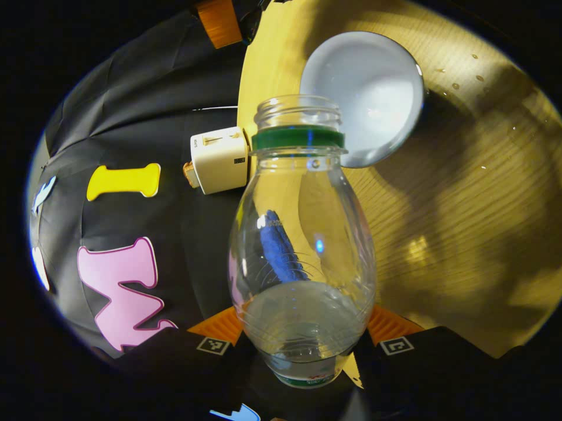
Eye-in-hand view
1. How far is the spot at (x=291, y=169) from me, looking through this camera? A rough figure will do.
6 centimeters
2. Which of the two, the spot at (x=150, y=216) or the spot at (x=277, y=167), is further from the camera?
the spot at (x=150, y=216)
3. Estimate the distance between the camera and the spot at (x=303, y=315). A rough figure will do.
6 centimeters
